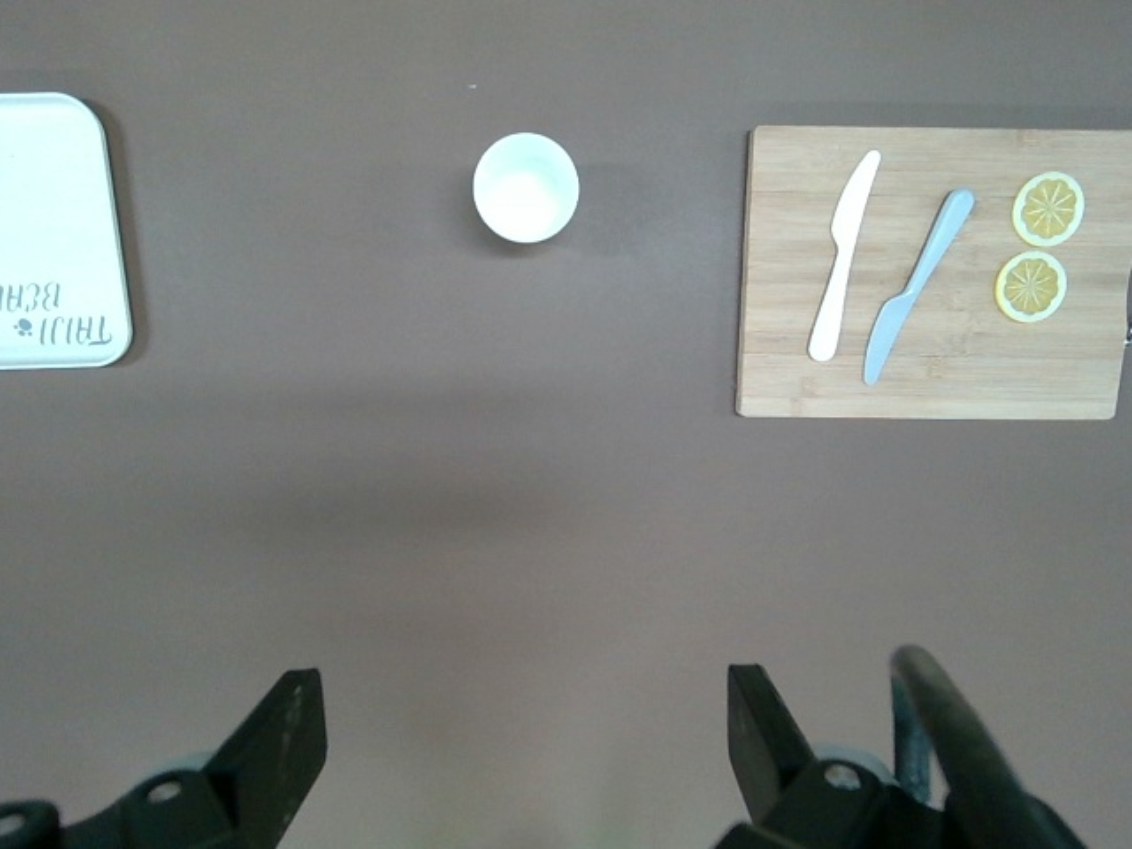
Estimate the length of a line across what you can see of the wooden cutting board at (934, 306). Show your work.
Real span ~ 23.7 cm
Endpoints: (933, 416), (937, 129)
Span in the image = sqrt((937 - 933)**2 + (416 - 129)**2) = 287 px
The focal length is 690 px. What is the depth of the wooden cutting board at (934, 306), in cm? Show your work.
Distance = focal length * real span / span in the image = 690 * 23.7 / 287 = 57.0 cm
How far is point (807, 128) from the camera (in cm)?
55.0
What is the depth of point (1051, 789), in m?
0.666
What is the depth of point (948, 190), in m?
0.559
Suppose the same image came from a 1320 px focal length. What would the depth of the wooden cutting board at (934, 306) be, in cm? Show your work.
Distance = focal length * real span / span in the image = 1320 * 23.7 / 287 = 109.0 cm
